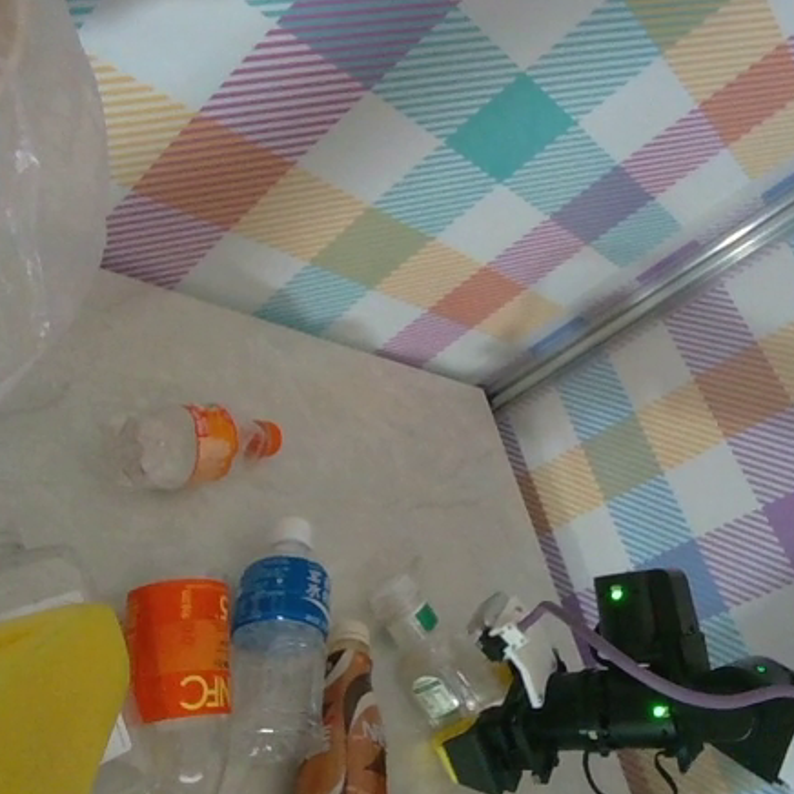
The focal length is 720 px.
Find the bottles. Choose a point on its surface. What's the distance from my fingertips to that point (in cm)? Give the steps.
Where the fingertips would meet: pixel (482, 640), depth ≈ 9.3 cm
Bottles: pixel (281, 596), depth ≈ 47.5 cm
Forward = object depth - fingertip depth = 47.5 - 9.3 = 38.2 cm
Right of the fingertips ≈ -13.0 cm
Down from the fingertips ≈ 11.6 cm
Straight-line distance = √(forward² + right² + down²) = √(38.2² + (-13.0)² + 11.6²) = 42.0 cm
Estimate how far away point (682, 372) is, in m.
0.907
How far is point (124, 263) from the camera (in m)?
0.593
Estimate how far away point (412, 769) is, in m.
0.558
